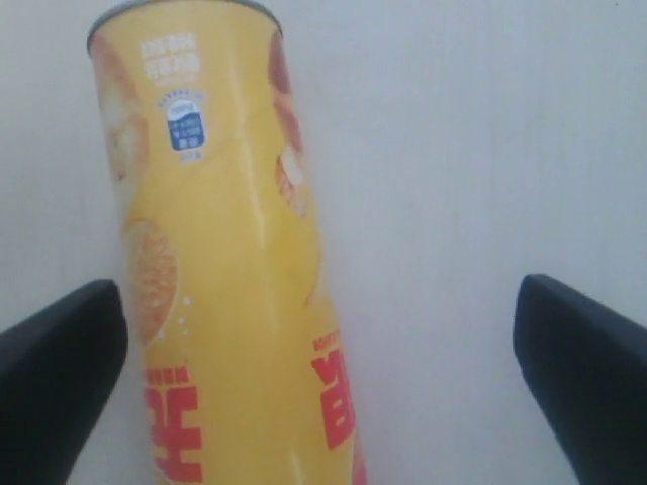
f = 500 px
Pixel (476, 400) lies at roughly 7.4 inches from the camera.
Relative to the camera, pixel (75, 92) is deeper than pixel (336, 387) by 2.8 inches.
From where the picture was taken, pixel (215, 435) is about 5.2 inches away.
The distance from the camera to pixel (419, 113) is 7.9 inches.
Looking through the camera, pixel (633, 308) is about 7.3 inches away.
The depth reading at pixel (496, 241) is 7.6 inches.
